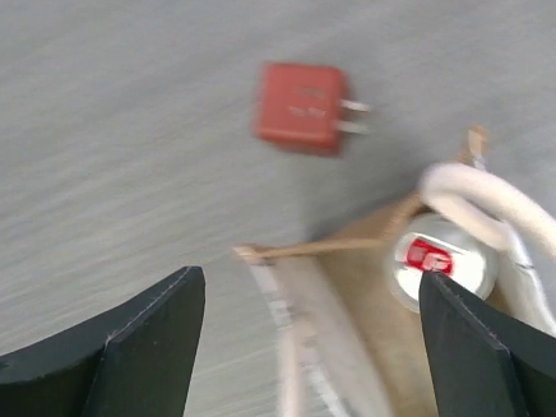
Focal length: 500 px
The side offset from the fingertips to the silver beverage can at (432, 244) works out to 5.8 centimeters to the right.
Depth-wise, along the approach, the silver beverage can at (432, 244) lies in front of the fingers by 6.6 centimeters.
